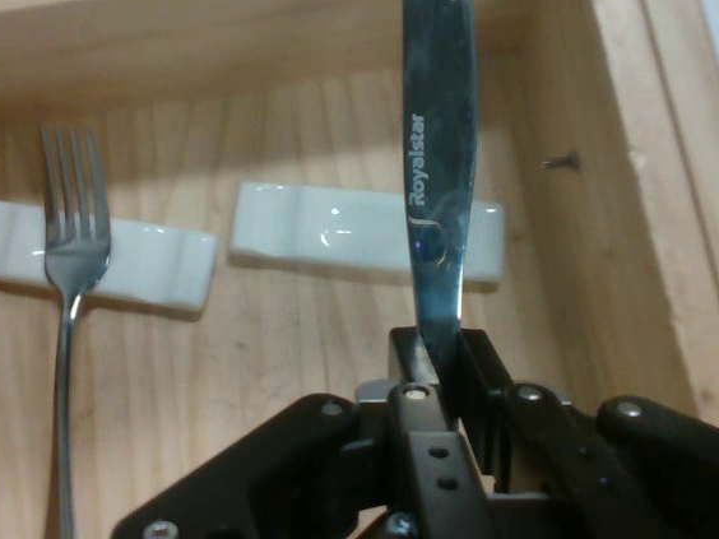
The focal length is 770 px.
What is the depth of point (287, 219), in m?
0.313
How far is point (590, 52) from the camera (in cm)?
24.7
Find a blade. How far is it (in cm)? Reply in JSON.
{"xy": [432, 157], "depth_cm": 17.2}
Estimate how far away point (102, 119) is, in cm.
33.7
